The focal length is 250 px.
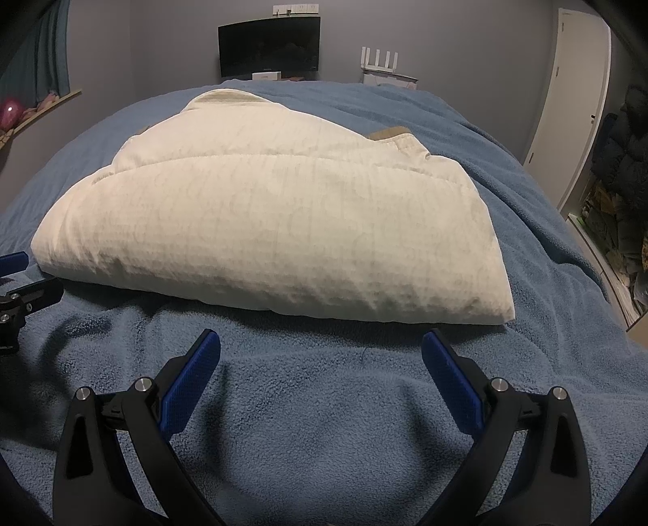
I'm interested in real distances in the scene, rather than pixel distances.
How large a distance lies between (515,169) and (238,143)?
53.4 centimetres

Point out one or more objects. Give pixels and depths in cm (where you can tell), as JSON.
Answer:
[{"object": "white door", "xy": [576, 105]}, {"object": "blanket", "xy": [324, 425], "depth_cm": 12.7}]

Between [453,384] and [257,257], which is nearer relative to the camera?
[453,384]

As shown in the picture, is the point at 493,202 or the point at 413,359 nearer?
the point at 413,359

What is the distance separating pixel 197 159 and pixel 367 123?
42.1 cm

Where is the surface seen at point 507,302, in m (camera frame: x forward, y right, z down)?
(0.166, 0.155, 0.031)

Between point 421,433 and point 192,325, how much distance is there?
173 mm

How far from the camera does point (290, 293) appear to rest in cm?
15.2

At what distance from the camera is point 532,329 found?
0.18 meters

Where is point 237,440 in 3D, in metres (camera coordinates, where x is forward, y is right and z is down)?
(0.115, -0.050, 0.103)

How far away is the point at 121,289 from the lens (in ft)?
0.60

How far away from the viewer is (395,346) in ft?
0.56

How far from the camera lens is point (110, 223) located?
0.15 meters

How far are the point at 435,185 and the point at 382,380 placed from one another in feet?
0.51

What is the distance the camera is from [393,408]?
13.7 cm

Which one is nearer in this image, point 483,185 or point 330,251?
point 330,251

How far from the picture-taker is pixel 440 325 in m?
0.19

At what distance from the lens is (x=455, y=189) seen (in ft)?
0.63
